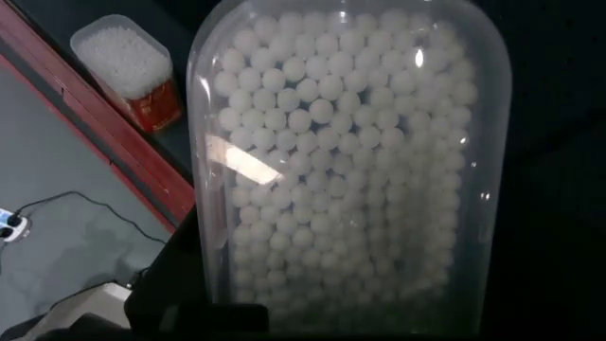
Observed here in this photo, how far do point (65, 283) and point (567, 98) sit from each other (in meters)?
1.468

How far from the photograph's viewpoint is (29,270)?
115.2cm

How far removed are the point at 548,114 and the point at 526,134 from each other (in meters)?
0.030

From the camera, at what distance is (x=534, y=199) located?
1.210 ft

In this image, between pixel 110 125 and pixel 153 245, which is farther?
pixel 153 245

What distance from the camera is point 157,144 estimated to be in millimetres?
357

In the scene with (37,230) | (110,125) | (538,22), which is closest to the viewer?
(538,22)

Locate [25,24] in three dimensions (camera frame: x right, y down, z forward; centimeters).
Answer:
(-34.7, -18.8, 41.4)

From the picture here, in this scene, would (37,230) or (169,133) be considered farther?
(37,230)

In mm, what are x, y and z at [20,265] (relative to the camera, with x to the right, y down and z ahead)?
(-987, 342, 1156)

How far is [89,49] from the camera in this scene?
0.998ft

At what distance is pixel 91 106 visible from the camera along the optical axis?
1.292 ft

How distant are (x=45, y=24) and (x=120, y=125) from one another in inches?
7.42

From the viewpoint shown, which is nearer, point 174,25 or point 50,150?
point 174,25

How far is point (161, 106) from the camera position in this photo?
327mm

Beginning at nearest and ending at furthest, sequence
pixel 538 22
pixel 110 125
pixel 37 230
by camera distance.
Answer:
1. pixel 538 22
2. pixel 110 125
3. pixel 37 230

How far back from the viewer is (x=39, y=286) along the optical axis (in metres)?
1.134

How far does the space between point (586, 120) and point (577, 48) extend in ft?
0.246

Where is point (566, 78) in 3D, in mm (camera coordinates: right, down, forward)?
(259, -88, 301)

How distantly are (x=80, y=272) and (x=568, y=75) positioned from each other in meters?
1.453

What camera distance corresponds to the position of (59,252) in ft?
3.913

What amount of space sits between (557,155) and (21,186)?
159.8 centimetres

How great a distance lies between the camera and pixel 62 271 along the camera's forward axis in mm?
1171
